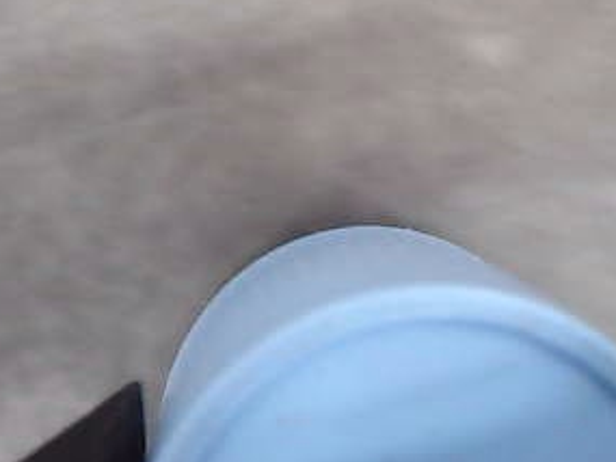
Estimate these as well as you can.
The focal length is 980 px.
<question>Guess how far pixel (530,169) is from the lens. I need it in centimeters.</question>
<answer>21.2</answer>
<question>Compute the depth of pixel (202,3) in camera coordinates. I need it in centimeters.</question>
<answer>20.9</answer>
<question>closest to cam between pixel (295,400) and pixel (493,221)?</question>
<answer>pixel (295,400)</answer>
